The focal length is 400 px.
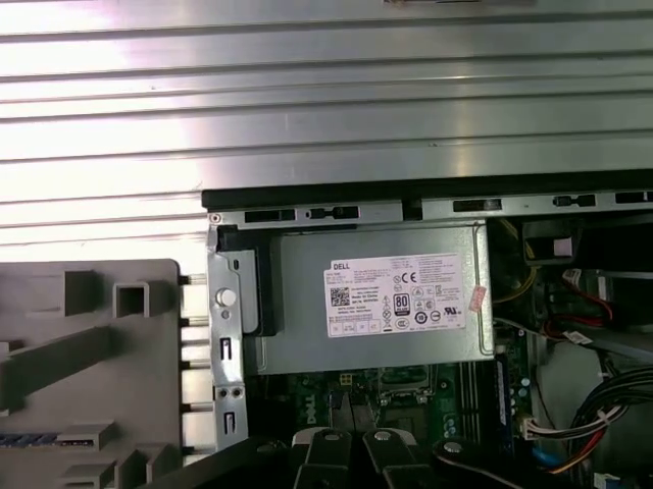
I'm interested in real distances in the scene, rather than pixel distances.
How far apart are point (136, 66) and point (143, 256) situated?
18.2 cm

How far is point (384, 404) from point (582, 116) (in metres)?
0.339

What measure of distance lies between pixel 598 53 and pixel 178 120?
41.9cm

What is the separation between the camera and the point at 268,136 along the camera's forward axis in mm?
385

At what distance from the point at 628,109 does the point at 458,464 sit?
0.446 metres

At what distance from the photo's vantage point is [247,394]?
0.212m

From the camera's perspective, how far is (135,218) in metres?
0.379

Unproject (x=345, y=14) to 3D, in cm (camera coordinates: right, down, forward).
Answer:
(1.8, -22.9, 39.0)

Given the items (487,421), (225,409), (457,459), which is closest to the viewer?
(457,459)

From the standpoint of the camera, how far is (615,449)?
38.2cm

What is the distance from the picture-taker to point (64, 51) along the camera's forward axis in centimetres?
38.1

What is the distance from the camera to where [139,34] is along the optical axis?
38.4 cm

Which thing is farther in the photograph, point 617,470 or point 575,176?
point 617,470

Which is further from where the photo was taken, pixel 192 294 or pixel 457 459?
pixel 192 294

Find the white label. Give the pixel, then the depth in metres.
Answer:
(379, 307), 0.224 metres

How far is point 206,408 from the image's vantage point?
0.375 meters

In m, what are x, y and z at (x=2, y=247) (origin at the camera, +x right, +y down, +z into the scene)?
(-0.305, -0.002, 0.375)

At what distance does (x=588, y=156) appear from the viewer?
393 mm
